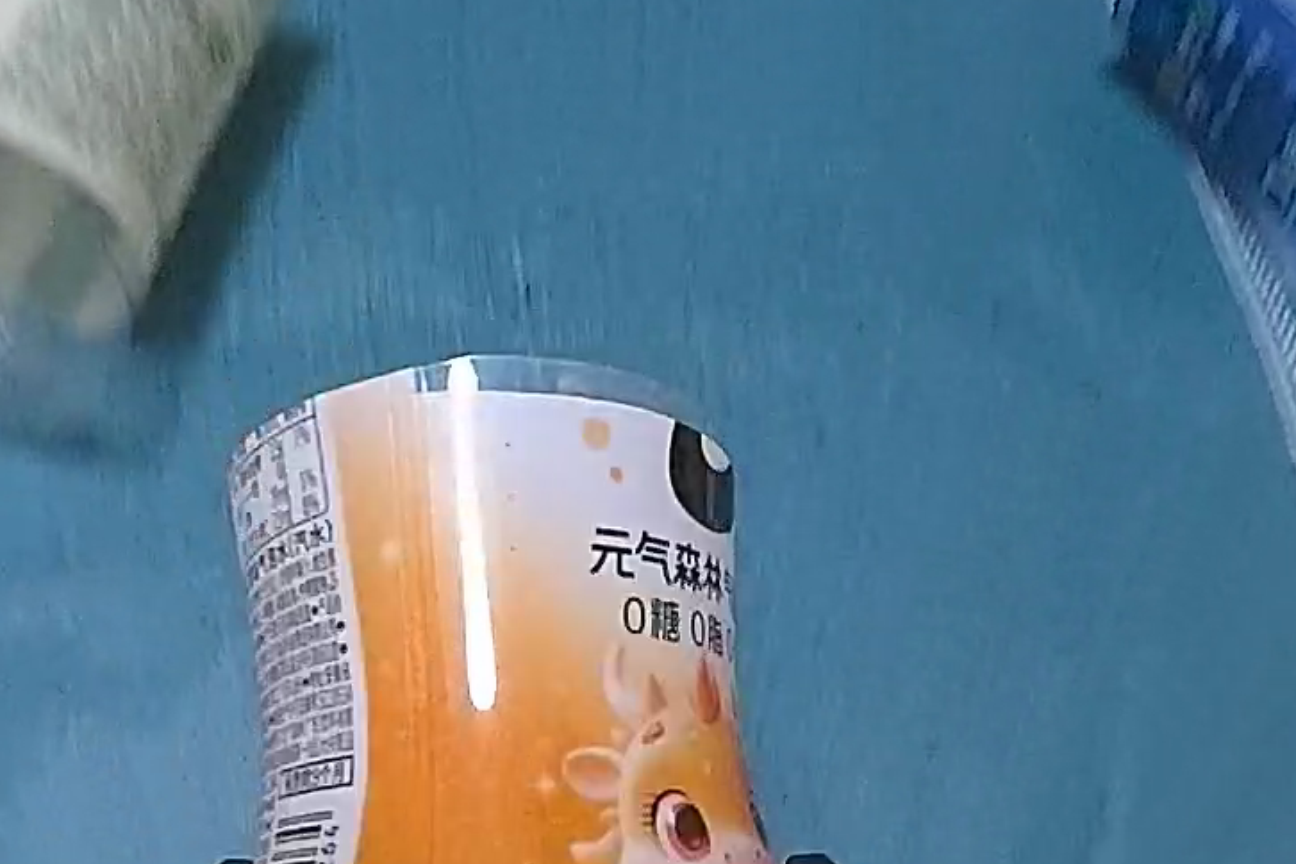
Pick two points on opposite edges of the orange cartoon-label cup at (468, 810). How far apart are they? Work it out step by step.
Actual size: about 4.7 cm
Edges: (260, 813), (755, 808)
Apparent size = sqrt((755 - 260)^2 + (813 - 808)^2) = 495 px
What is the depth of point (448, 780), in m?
0.116
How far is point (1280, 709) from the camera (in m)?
0.228
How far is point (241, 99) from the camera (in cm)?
26.0
